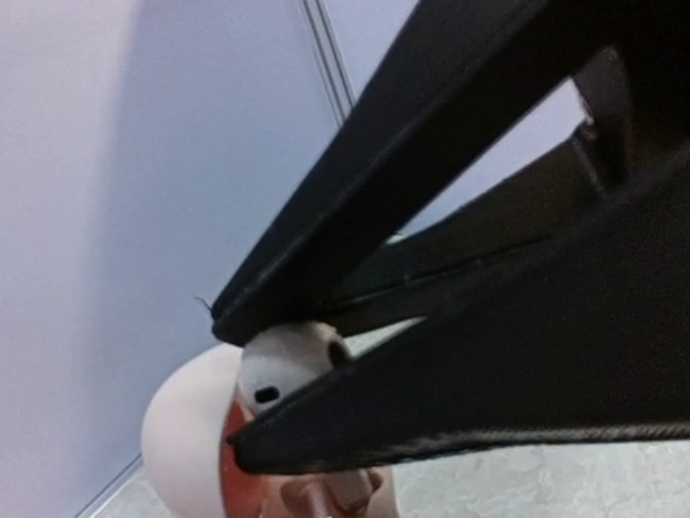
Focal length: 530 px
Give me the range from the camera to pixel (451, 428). 39 mm
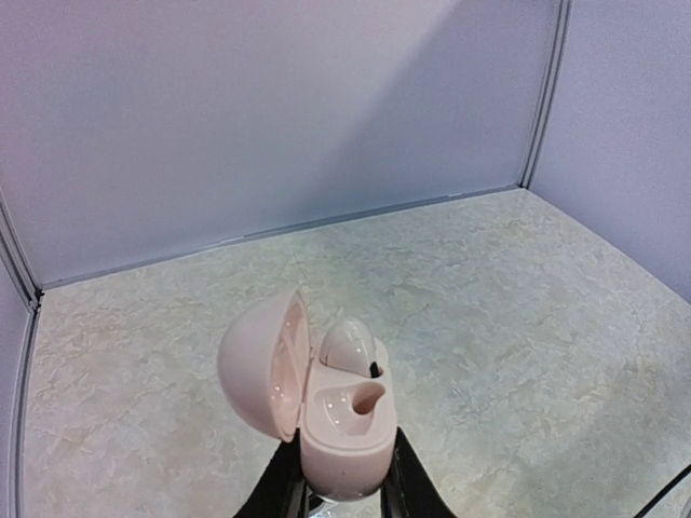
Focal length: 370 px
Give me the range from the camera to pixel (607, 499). 263 mm
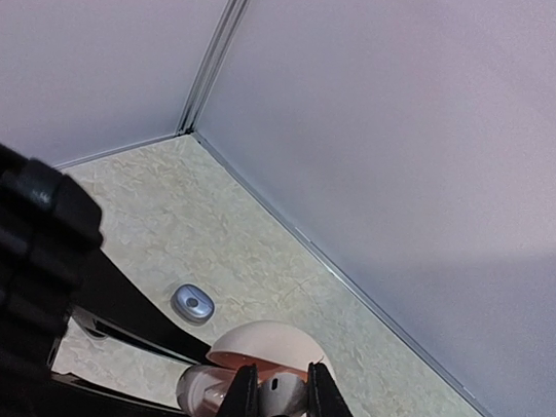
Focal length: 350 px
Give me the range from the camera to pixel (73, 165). 570 mm
